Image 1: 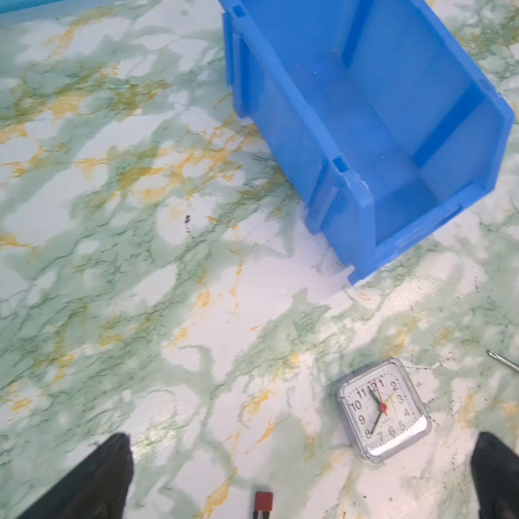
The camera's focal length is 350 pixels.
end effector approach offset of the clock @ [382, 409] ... 0.133 metres
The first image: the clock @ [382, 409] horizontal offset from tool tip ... right: 0.071 metres
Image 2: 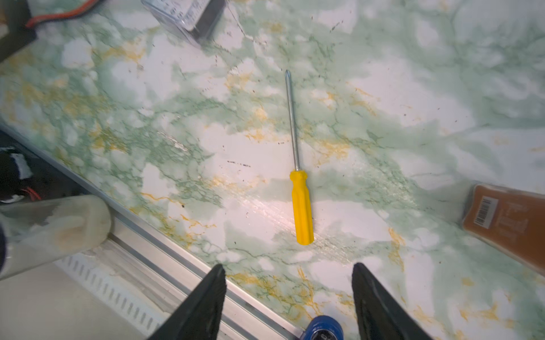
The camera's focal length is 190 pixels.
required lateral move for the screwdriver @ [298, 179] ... right
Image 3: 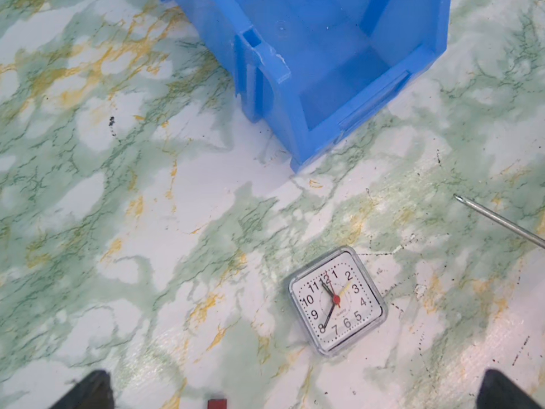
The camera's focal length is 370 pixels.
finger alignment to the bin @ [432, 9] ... right: 0.111 metres, then up: 0.066 metres
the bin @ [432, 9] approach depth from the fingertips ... 0.241 metres
